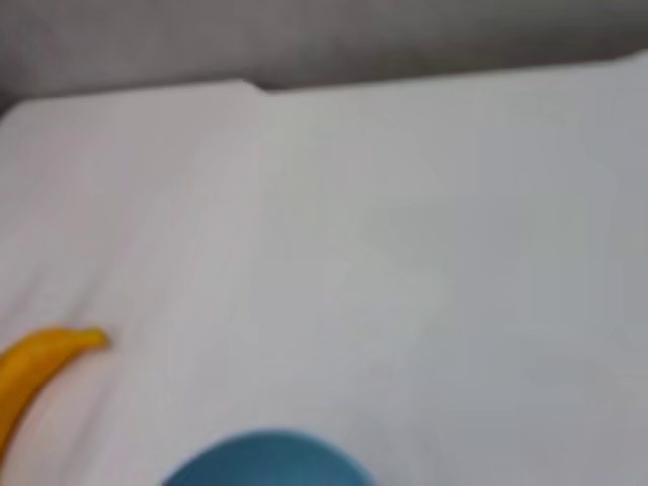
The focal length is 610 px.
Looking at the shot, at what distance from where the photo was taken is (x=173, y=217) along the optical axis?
0.526m

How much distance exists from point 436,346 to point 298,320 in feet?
0.320

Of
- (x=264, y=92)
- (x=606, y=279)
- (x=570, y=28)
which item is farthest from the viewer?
(x=264, y=92)

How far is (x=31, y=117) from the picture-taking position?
741mm

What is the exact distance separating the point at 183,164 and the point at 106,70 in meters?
0.172

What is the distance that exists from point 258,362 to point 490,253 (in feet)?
0.546

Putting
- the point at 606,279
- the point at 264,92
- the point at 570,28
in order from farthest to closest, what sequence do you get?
the point at 264,92 > the point at 570,28 > the point at 606,279

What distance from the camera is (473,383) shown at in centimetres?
34.6

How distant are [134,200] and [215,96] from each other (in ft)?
0.456

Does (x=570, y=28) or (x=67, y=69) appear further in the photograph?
(x=67, y=69)

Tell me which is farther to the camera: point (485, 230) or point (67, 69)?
point (67, 69)

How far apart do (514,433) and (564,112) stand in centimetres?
23.6

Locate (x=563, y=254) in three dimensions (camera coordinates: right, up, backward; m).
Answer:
(0.141, -0.006, -0.374)

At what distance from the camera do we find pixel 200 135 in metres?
0.588

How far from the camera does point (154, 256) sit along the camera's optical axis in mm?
503

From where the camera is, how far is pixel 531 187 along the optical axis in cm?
41.1

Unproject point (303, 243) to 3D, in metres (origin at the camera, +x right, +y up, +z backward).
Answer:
(-0.021, 0.001, -0.454)

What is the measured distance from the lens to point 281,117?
558 mm

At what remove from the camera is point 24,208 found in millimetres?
616

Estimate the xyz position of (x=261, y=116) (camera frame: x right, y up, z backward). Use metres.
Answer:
(-0.064, 0.119, -0.571)

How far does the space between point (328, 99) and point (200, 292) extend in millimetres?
210

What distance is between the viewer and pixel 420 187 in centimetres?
44.6

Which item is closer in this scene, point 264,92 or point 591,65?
point 591,65
